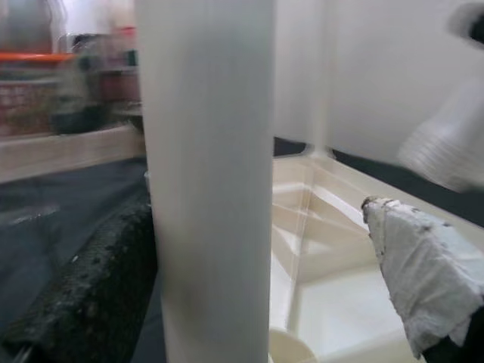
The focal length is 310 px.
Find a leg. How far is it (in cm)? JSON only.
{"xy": [212, 190], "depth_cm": 7.3}
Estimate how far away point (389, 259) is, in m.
0.08
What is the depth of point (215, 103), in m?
0.07
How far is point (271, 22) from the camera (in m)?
0.07
